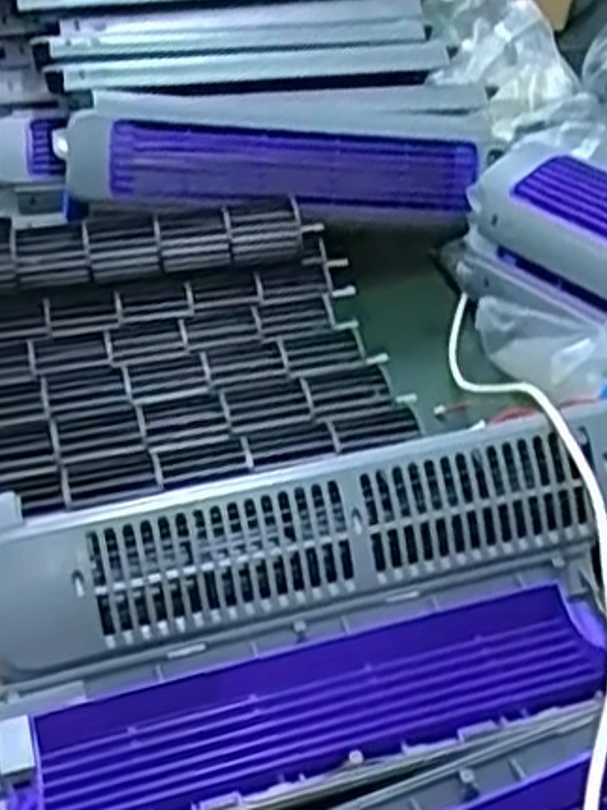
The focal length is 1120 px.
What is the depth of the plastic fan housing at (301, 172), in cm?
73.3
